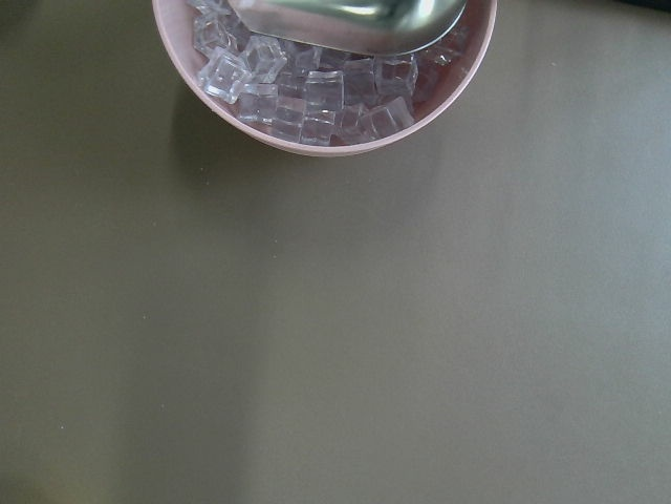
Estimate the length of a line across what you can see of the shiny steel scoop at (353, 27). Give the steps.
Real size ≈ 12.6 cm
Edge pixels: (249, 27), (451, 27)
Size in pixels = 451 - 249 = 202 px
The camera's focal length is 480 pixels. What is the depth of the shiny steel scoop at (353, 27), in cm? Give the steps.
Depth = focal length · real size / size in pixels = 480 · 12.6 / 202 = 29.9 cm
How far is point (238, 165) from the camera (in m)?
0.366
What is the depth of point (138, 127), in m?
0.363
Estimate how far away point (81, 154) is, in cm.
35.8
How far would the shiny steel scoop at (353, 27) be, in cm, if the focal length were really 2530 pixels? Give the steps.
Depth = focal length · real size / size in pixels = 2530 · 12.6 / 202 = 157.8 cm
